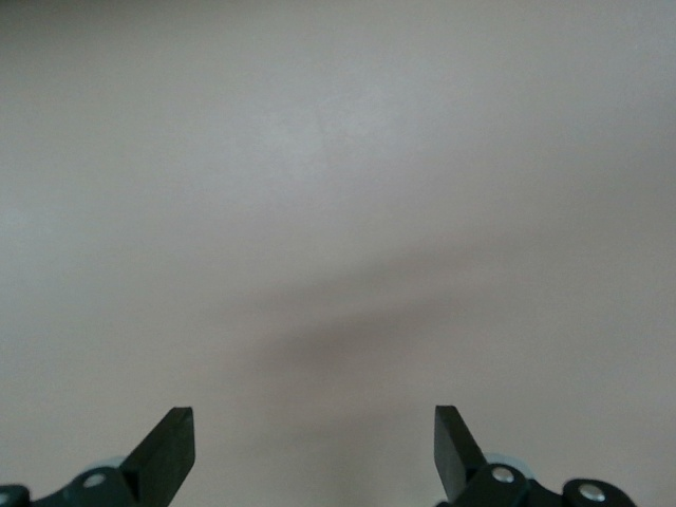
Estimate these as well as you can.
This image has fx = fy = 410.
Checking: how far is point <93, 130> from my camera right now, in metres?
about 0.527 metres
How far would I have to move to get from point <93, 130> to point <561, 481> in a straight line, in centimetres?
about 82.3 centimetres
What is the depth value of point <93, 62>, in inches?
about 20.2 inches
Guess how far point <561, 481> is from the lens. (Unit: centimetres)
about 60.5 centimetres
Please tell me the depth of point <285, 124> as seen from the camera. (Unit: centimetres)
about 52.4 centimetres
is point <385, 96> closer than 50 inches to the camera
yes
